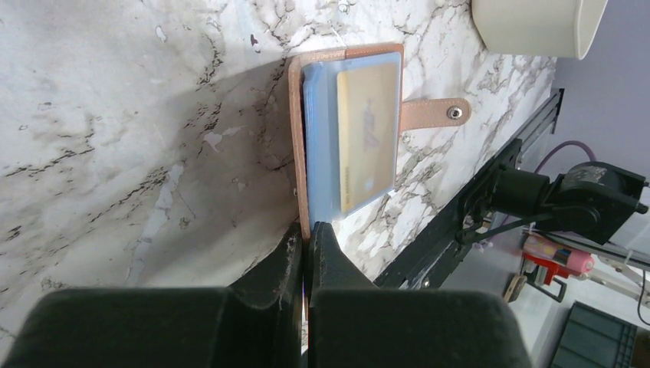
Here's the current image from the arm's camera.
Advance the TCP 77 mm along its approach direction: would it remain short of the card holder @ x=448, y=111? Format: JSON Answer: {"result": true}
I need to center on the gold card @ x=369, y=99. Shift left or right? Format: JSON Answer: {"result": "right"}
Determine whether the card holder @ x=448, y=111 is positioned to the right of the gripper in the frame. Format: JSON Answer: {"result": true}
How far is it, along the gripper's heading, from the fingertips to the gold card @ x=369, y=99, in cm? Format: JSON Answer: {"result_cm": 8.6}
